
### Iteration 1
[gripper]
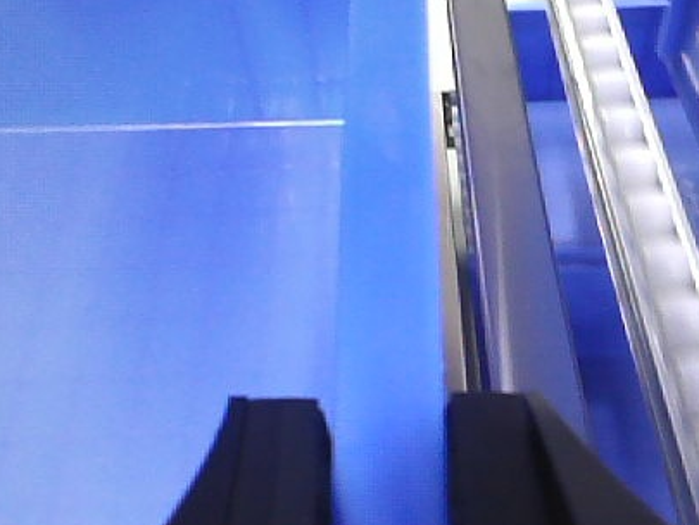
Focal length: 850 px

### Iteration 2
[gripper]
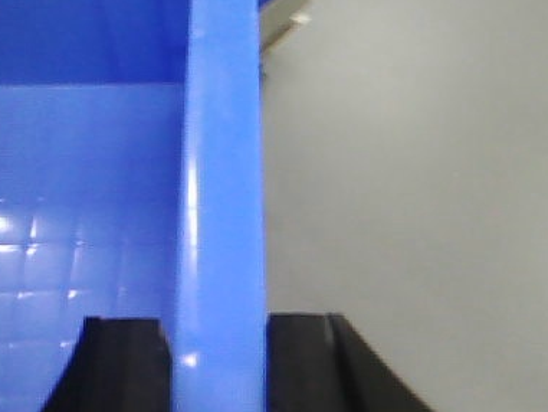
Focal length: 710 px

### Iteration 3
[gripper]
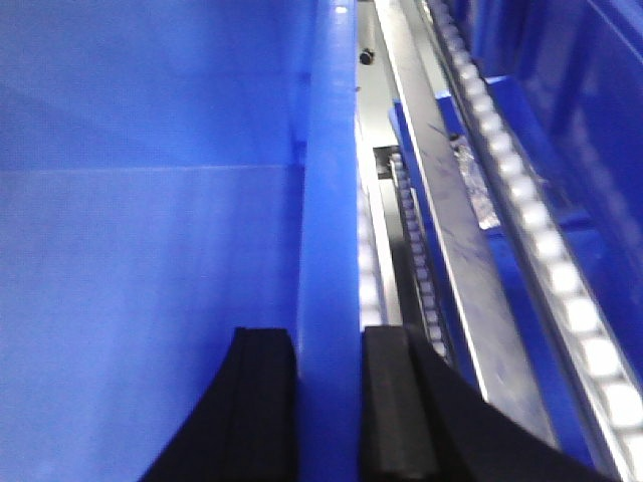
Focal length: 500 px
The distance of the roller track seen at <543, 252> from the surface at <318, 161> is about thirty-four centimetres.
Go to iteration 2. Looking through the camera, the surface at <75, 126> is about thirty-two centimetres away.
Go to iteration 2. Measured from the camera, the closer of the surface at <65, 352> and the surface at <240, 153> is the surface at <240, 153>.
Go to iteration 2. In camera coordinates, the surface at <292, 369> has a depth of ten centimetres.
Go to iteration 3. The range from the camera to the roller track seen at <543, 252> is forty centimetres.
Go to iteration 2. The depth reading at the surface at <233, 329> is ten centimetres.
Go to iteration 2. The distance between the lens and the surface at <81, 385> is nine centimetres.
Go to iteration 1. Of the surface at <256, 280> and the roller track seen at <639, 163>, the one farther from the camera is the roller track seen at <639, 163>.
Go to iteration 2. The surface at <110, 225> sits thirty-two centimetres from the camera.
